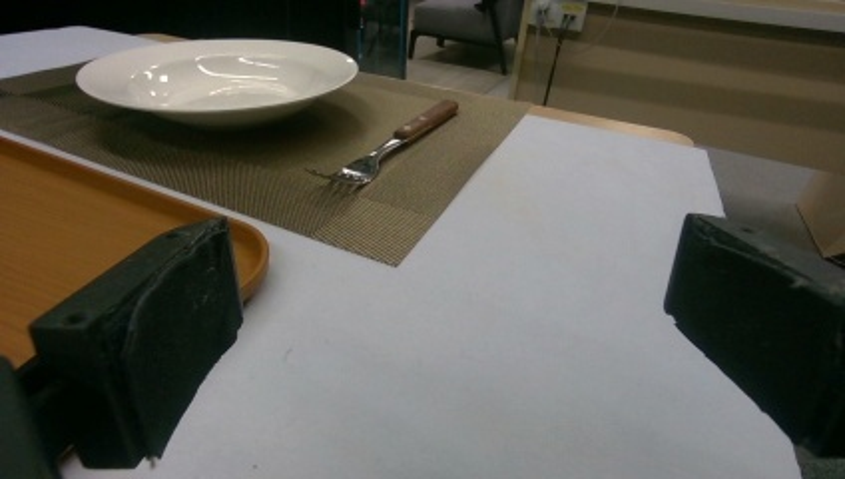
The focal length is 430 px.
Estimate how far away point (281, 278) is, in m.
0.205
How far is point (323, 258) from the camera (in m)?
0.219
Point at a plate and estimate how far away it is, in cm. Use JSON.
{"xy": [214, 74], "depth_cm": 41.3}
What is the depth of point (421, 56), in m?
3.471
